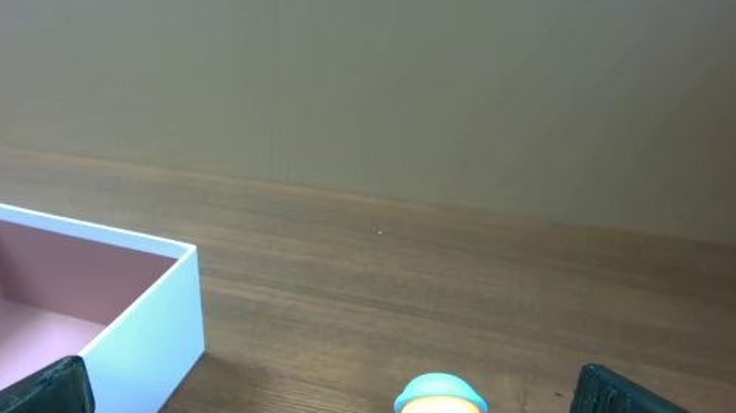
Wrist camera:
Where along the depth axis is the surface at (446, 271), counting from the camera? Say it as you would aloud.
Fifty centimetres.
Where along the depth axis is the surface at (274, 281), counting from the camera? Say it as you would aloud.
Forty-five centimetres.
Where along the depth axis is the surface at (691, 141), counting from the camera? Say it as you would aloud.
Fifty-six centimetres.
